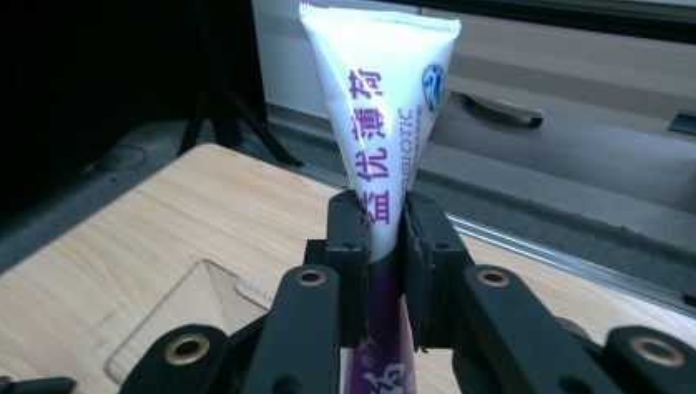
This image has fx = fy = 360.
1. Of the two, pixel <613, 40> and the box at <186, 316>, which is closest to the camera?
The box at <186, 316>.
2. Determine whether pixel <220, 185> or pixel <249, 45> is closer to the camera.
Pixel <220, 185>.
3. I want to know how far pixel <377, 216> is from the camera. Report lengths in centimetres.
~9.1 cm.
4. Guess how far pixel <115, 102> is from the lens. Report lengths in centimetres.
~139.0 cm.
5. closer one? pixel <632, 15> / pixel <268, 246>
Pixel <268, 246>.
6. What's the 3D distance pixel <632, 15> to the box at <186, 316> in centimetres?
~92.5 cm.
